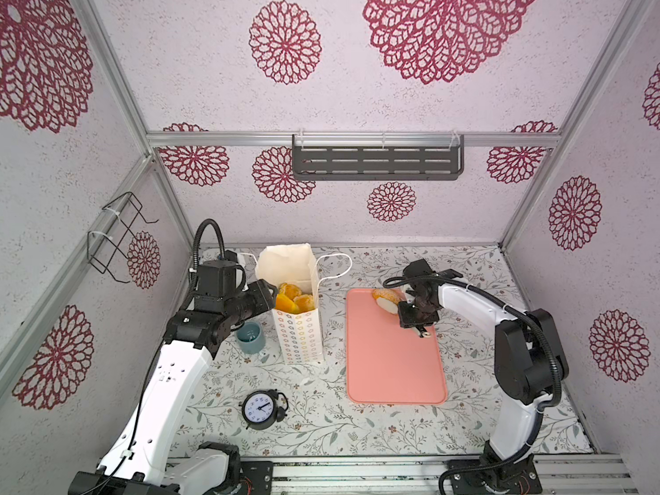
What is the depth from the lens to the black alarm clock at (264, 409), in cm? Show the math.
Opposite edges: (259, 389), (270, 429)
Physical span ≈ 9.9 cm
Span in pixels = sqrt((270 - 259)^2 + (429 - 389)^2) = 41 px
Focal length ≈ 330 px
Depth = focal length * physical span / span in pixels = 330 * 9.9 / 41 = 79.7 cm
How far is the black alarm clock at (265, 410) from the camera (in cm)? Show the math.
Opposite edges: (241, 416), (289, 403)
Physical span ≈ 12.1 cm
Span in pixels = sqrt((289 - 241)^2 + (416 - 403)^2) = 50 px
Depth = focal length * physical span / span in pixels = 330 * 12.1 / 50 = 79.9 cm
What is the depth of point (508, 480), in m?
0.69
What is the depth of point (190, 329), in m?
0.51
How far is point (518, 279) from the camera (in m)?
1.20
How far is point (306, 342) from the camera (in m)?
0.83
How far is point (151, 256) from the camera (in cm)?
101.3
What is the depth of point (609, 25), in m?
0.76
